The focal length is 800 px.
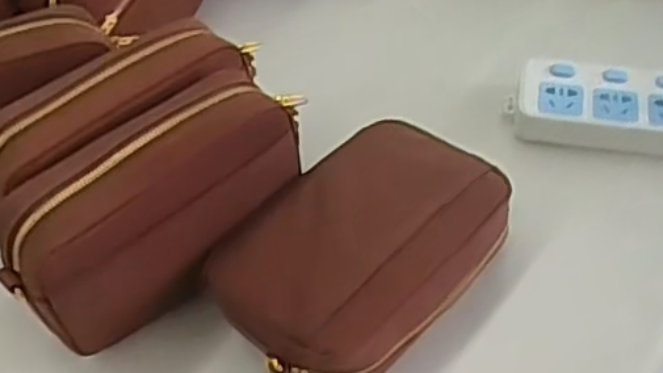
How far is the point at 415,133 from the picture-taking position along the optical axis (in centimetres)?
56.3

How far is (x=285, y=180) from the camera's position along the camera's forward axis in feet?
1.760

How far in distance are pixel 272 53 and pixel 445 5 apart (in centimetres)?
16.1

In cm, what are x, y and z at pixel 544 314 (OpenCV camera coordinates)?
(14.2, 8.6, 52.8)

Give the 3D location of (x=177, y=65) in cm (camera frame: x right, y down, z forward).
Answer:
(-9.8, -7.6, 52.5)

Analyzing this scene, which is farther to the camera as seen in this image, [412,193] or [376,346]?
[412,193]

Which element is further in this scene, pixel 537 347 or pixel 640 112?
pixel 640 112

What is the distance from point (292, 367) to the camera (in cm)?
47.2

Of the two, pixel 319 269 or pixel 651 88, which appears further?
pixel 651 88

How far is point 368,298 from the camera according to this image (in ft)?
1.560

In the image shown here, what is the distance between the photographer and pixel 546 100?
610mm

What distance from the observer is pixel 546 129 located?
1.964 feet

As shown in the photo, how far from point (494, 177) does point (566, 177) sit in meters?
0.089

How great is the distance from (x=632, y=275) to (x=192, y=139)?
30.7cm

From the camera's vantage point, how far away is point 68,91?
1.677ft

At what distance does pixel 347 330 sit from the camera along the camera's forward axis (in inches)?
18.34

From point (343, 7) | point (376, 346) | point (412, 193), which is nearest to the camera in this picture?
point (376, 346)

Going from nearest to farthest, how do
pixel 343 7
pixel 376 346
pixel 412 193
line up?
1. pixel 376 346
2. pixel 412 193
3. pixel 343 7

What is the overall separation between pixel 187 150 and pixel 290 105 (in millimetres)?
97

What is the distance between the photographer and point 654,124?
584 mm

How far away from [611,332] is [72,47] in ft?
1.302

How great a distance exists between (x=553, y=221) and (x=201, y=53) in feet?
0.883

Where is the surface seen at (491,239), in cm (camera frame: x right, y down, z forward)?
(10.4, 3.5, 52.0)
